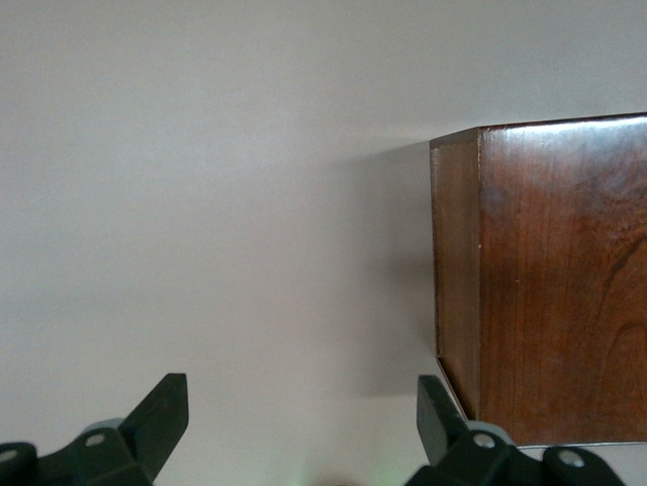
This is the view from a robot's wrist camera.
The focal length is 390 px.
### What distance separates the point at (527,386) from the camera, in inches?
about 16.1 in

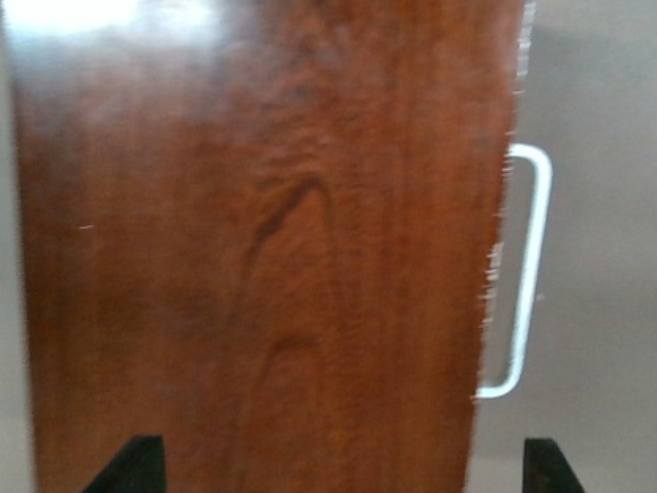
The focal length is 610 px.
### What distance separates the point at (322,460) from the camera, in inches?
about 14.1 in

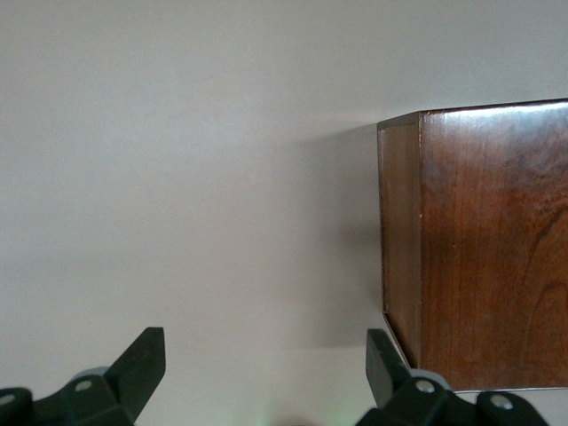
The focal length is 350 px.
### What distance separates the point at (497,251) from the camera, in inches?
about 15.2 in

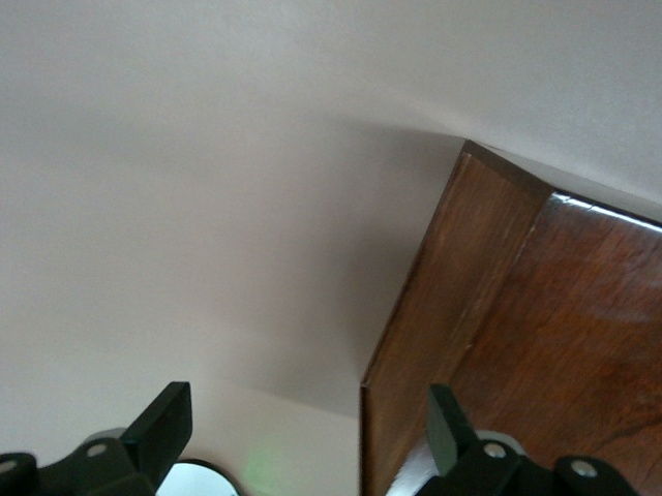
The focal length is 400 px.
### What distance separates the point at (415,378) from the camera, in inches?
about 13.7 in

